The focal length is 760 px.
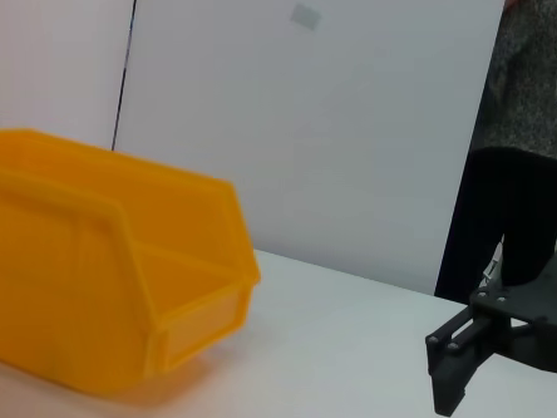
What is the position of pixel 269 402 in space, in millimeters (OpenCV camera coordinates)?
(-6, 124, 490)

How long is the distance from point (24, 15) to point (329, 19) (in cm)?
31.6

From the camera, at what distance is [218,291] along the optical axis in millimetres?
490

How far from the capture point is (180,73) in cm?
87.8

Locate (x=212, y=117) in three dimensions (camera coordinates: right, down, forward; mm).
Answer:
(-76, -105, 876)

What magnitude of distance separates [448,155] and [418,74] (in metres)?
0.09

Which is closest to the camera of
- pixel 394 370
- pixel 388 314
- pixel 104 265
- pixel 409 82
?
pixel 104 265

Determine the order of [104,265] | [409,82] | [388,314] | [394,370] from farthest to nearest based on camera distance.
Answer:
1. [409,82]
2. [388,314]
3. [394,370]
4. [104,265]

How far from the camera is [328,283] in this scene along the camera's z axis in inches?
30.64

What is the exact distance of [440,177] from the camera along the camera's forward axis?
824 mm

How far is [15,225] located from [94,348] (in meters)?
0.08

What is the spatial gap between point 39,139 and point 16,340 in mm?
181

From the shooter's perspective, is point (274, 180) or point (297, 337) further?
point (274, 180)

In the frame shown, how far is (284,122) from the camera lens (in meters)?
0.86

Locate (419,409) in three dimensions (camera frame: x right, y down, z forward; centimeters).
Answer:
(9.6, 13.7, 52.2)

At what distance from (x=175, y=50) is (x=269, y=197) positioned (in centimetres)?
20.0

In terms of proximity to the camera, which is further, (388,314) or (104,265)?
(388,314)

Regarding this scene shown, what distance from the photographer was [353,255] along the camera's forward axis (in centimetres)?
85.5

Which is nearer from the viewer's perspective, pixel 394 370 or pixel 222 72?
pixel 394 370

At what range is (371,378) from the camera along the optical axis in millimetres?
559

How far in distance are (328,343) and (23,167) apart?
27.3 cm

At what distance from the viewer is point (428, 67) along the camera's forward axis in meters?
0.81

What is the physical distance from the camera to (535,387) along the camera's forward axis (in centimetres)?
60.6
